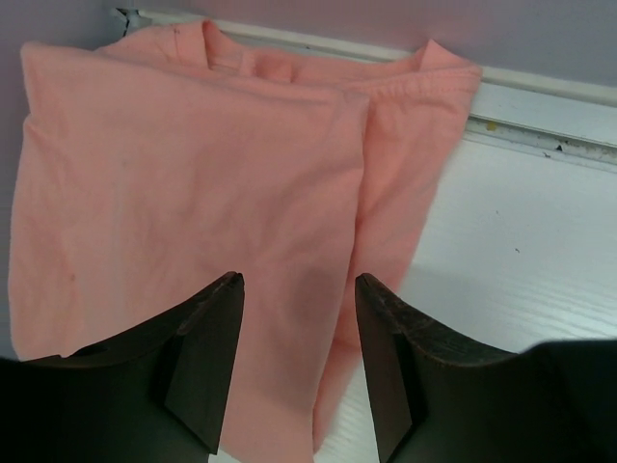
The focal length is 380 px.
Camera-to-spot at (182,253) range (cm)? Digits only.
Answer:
21.2
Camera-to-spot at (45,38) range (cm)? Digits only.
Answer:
26.7
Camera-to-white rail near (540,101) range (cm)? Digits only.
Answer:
20.2
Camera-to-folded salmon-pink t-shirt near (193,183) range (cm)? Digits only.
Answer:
20.9
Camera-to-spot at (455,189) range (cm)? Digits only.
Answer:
20.4
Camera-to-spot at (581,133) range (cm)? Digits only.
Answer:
19.5
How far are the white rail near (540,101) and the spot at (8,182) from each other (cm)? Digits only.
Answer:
35.5
